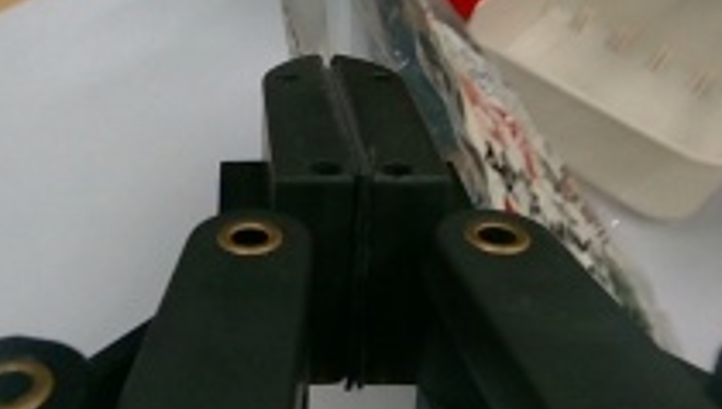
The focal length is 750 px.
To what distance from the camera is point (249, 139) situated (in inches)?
14.30

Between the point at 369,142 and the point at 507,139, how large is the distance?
0.181 ft

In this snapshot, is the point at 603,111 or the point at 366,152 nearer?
the point at 366,152

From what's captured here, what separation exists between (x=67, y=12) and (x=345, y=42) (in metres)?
0.308

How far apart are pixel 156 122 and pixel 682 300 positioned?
0.841 feet

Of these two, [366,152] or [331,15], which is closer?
[366,152]

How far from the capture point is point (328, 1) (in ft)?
0.492

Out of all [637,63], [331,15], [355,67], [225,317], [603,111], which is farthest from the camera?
[637,63]

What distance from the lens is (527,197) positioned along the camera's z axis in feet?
0.451

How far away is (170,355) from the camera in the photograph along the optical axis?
6.1 cm

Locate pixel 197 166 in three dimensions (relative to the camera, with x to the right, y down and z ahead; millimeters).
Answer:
(-77, -18, 343)

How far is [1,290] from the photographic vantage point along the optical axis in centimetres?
28.0

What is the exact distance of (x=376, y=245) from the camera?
0.088 metres

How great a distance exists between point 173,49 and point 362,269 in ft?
1.101

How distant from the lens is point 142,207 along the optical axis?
1.048 ft

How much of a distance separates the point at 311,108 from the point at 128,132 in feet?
0.879

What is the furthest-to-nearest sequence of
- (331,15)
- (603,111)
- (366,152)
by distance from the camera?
(603,111), (331,15), (366,152)

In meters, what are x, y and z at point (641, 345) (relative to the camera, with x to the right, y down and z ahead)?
(0.023, 0.011, 0.065)

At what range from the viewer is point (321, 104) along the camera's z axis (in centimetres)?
10.4

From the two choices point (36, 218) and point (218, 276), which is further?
point (36, 218)

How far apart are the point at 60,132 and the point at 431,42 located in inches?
9.66

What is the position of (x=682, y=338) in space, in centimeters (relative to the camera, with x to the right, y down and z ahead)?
(13.5, 5.6, 33.7)

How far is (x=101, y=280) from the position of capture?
0.955ft
